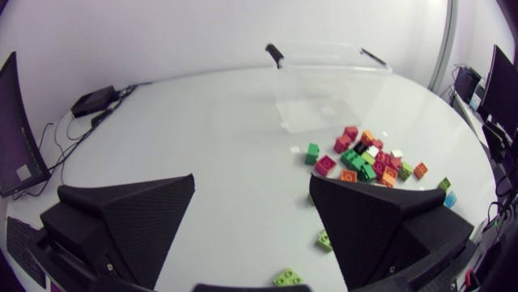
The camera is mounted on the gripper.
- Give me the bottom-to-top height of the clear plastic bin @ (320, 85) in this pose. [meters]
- ~0.180m.
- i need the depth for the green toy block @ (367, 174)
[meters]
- ~0.298m.
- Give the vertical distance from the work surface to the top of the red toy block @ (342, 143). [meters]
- ~0.032m.
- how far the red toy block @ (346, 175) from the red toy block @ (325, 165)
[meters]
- ~0.047m.
